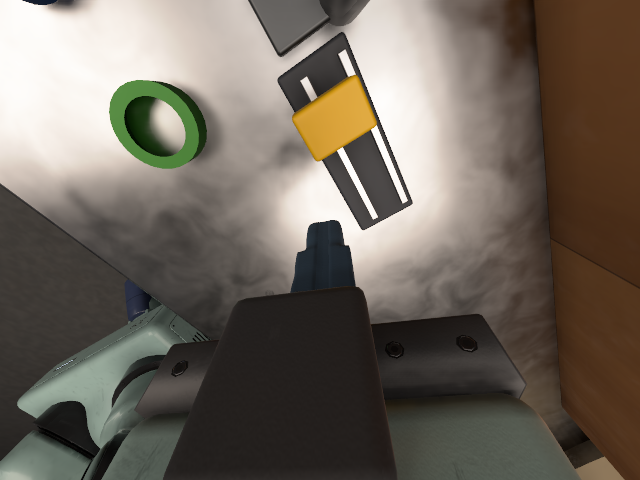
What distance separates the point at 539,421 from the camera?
0.05m

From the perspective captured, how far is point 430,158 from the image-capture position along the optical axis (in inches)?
9.78

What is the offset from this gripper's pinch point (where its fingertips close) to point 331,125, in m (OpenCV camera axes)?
(0.003, -0.077, 0.007)

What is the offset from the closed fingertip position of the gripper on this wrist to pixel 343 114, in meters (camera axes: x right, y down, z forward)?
(0.011, -0.083, 0.005)

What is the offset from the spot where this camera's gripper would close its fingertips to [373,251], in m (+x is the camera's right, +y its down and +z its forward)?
(0.061, 0.014, 0.143)

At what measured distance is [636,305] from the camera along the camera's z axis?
0.24m

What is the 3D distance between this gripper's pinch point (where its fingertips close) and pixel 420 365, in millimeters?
105

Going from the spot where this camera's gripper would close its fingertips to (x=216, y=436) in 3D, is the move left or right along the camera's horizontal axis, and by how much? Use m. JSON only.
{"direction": "left", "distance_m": 0.020}

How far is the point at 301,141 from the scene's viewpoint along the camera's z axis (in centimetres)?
22.9

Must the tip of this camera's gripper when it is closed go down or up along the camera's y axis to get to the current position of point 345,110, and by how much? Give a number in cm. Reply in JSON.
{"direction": "up", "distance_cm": 8.5}

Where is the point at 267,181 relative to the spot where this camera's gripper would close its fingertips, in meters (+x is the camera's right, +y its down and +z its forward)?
(-0.057, -0.058, 0.087)

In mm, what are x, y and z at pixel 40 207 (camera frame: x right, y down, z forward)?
(-271, -32, 238)

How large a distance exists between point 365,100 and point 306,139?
46mm

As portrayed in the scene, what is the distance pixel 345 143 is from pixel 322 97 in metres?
0.03

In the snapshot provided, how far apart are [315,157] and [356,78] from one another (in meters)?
0.05

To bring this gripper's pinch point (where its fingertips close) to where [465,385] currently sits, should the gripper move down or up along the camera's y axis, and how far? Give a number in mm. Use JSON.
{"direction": "down", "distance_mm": 32}

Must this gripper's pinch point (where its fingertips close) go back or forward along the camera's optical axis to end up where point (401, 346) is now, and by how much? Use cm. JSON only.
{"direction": "back", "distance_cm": 9.4}

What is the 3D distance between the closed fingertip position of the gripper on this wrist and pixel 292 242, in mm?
131

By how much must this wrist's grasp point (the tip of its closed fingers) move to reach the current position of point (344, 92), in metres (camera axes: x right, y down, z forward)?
(0.011, -0.094, -0.002)

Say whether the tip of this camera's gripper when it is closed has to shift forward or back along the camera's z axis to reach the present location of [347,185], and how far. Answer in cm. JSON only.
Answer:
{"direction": "forward", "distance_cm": 7.8}
